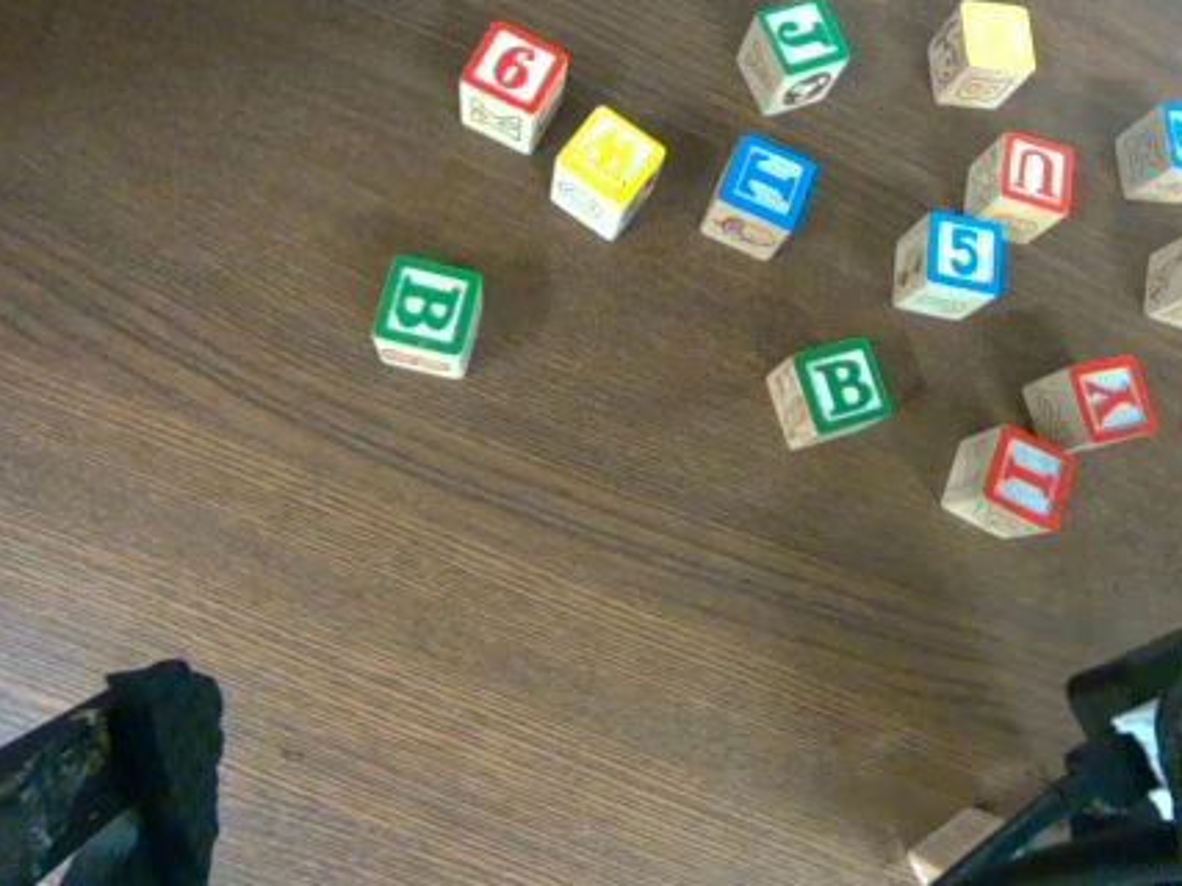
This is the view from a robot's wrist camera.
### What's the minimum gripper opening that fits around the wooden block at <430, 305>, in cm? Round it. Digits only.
3

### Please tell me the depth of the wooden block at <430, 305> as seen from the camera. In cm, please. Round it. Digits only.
30

